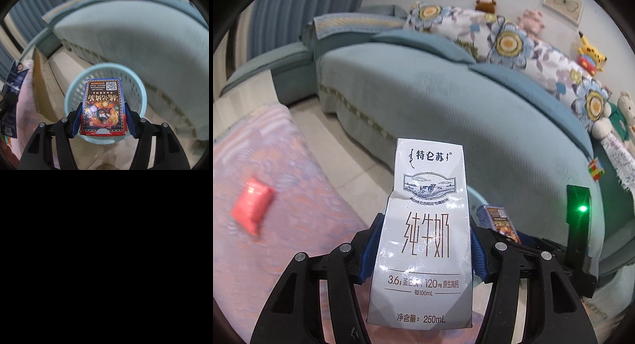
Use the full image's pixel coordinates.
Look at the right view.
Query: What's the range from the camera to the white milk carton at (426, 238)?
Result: 90 millimeters from the camera.
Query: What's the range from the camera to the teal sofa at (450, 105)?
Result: 350 millimeters from the camera.
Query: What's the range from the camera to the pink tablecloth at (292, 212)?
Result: 116 millimeters from the camera.
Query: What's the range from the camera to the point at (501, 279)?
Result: 51 millimeters from the camera.
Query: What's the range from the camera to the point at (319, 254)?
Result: 104 millimeters from the camera.
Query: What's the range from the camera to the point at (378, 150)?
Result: 615 millimeters from the camera.
